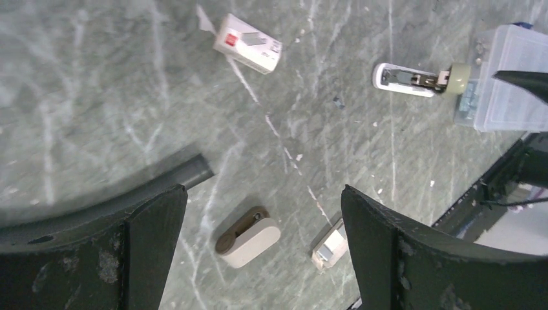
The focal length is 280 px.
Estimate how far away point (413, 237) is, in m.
0.079
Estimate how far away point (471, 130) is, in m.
0.432
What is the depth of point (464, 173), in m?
0.452
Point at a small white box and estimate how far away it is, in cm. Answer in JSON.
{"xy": [242, 42], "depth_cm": 23.6}
